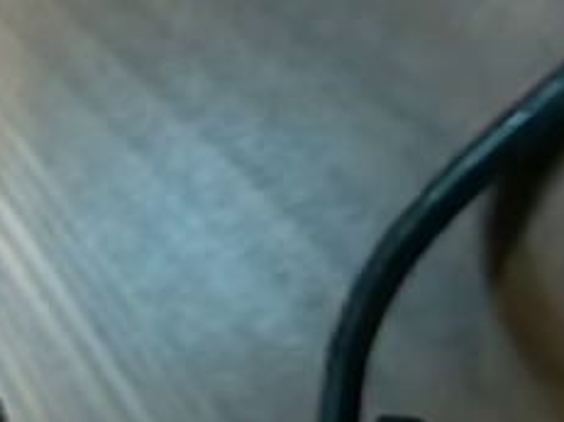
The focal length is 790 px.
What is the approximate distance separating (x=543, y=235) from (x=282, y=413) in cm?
5.5

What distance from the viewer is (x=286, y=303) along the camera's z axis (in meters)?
0.14

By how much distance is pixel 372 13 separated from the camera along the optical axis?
12.0 centimetres

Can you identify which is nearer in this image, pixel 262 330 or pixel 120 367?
pixel 262 330

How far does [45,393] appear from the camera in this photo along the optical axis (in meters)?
0.18

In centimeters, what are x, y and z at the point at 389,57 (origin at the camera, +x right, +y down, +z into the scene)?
(1.6, -2.3, 11.9)

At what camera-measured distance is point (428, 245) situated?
11.4 centimetres

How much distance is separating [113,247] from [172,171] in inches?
0.94

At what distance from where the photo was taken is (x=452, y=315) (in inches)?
4.61

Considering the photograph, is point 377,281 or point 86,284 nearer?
point 377,281

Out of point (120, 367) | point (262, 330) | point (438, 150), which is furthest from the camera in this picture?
point (120, 367)

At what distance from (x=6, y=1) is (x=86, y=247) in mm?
63

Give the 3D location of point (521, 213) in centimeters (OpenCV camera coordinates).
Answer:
(3.1, 0.0, 11.0)

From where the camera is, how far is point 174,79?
147 millimetres

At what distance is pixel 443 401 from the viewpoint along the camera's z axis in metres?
0.12

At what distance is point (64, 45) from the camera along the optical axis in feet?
0.55

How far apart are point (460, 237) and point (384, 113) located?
0.02 metres

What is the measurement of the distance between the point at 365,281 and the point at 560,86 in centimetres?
3.8

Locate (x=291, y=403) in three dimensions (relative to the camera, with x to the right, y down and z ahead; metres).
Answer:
(0.001, 0.032, 0.136)

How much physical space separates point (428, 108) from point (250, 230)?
3.9 cm

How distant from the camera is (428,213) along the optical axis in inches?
4.39

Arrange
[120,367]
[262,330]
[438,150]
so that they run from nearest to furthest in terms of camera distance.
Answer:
1. [438,150]
2. [262,330]
3. [120,367]
